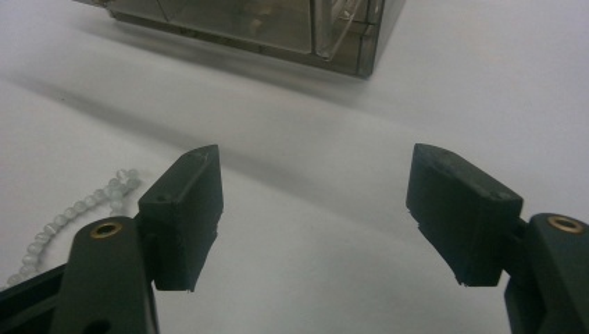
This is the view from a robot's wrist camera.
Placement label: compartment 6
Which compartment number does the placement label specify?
The placement label specifies compartment 6.
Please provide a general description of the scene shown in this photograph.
Two dark gripper fingers extend into view from the lower edge, with an open gap between them, above a plain white surface. A string of pale, shiny beads lies at the left, partly hidden by the gripper. Part of a transparent, smoky-tinted plastic container with compartments is visible at the top.
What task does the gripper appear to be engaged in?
The gripper appears to be positioned over a tabletop with its fingers open, possibly preparing to pick something up, although the exact task is not clear.
depth from camera for point <124, 196>
Estimated at 167 mm.
Looking at this photo, what's the depth of point <453, 16>?
239 mm or so.
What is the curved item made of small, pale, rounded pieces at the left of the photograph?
It appears to be a string of beads.
Is the compartment box at <278, 32> less than 220 mm out from the lens? (Y/N)
Y
